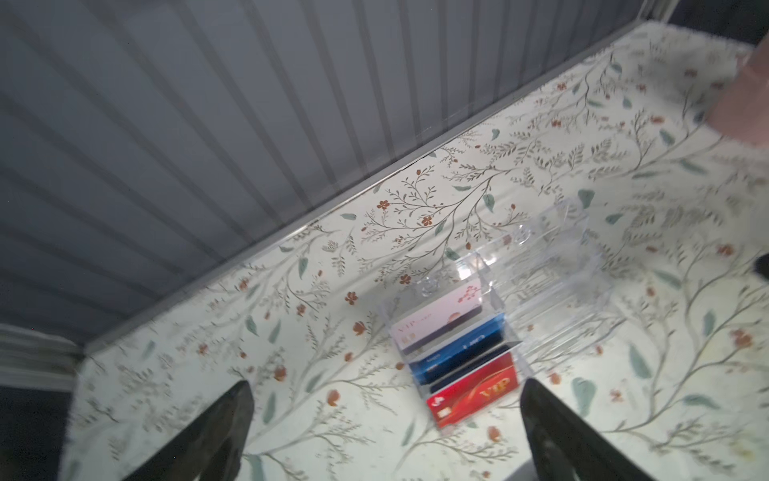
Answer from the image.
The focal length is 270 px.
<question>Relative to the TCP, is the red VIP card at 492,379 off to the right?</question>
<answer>Yes.</answer>
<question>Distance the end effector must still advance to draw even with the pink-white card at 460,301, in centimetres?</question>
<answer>12.7 cm.</answer>
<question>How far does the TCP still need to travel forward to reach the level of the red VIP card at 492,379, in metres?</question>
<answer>0.104 m.</answer>
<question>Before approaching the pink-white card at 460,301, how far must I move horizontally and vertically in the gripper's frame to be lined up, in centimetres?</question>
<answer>Right by 6.9 cm, down by 6.3 cm.</answer>
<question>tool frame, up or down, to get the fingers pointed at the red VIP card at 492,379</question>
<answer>Down.</answer>
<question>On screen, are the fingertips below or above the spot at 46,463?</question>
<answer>Above.</answer>
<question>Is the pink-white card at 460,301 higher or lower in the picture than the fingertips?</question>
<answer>Higher.</answer>
